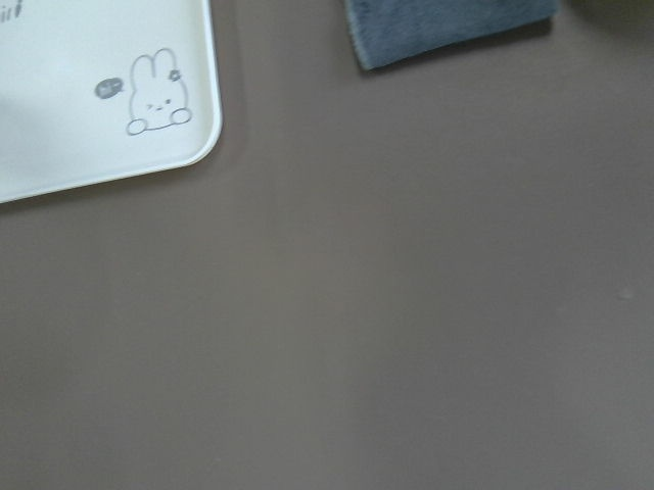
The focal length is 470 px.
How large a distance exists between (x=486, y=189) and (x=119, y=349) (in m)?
0.298

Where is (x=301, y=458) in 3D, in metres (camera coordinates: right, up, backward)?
(-0.018, -0.147, -0.322)

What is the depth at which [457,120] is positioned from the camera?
0.301m

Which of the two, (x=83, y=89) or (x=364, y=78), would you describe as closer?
(x=364, y=78)

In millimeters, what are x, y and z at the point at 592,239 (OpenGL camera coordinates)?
(154, 2, -276)

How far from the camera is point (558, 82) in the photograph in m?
0.283

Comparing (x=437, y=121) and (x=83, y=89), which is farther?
(x=83, y=89)

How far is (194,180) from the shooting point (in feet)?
1.165

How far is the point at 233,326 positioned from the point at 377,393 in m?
0.113

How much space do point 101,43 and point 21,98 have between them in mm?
92

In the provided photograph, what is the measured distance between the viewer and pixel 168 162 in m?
0.359

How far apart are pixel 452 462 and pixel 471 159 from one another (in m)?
0.190

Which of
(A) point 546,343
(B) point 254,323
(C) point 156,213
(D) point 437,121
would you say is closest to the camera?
(A) point 546,343

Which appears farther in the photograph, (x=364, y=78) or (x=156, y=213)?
(x=156, y=213)

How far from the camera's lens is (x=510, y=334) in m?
0.287

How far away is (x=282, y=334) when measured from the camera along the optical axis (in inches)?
13.01

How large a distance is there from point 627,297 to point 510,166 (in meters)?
0.100

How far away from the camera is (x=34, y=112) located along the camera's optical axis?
0.401 metres

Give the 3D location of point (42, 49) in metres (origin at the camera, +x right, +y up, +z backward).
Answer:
(-0.243, 0.165, -0.399)

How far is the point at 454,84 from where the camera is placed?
0.990 feet

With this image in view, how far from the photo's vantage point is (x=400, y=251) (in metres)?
0.309

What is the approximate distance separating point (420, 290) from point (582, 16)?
0.191m

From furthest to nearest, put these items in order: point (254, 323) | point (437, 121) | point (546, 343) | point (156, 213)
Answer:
1. point (156, 213)
2. point (254, 323)
3. point (437, 121)
4. point (546, 343)
